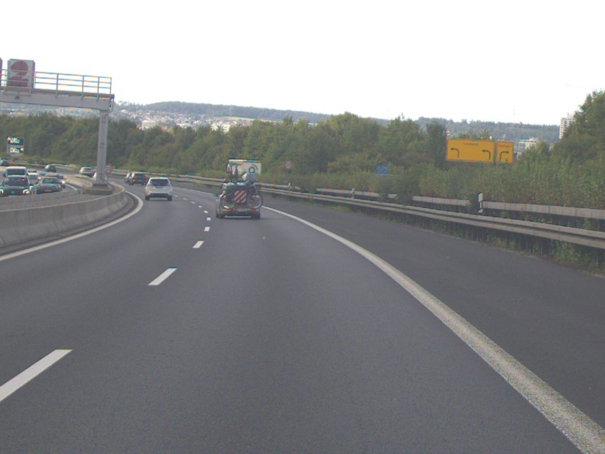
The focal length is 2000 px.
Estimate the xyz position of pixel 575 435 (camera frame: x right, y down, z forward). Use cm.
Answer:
(168, 127, 1227)

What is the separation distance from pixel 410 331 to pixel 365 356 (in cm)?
292

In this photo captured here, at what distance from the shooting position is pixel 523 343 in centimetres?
1925

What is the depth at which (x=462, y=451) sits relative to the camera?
1151cm

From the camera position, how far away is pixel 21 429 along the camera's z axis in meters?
12.6

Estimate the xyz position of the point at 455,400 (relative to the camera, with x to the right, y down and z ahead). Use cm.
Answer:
(110, 124, 1434)

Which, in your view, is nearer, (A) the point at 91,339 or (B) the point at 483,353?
(B) the point at 483,353

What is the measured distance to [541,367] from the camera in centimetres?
1685

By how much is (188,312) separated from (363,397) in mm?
9323

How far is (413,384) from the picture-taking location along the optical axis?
15.3 m

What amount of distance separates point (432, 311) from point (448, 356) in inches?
249

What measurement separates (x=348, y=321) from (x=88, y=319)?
2.89m

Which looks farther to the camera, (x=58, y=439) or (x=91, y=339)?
(x=91, y=339)

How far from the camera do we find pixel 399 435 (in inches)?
483

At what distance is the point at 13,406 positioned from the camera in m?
13.7

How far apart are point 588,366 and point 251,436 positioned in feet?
18.0

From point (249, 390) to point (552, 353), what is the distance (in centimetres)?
446

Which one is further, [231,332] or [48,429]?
[231,332]

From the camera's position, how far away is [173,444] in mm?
11615

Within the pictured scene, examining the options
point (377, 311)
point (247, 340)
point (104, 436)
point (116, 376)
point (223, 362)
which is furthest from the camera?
point (377, 311)

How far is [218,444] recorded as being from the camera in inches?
459

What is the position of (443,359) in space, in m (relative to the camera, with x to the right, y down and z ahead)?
(1.23, 1.15, 17.47)

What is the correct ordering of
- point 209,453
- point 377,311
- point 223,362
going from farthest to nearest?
point 377,311, point 223,362, point 209,453
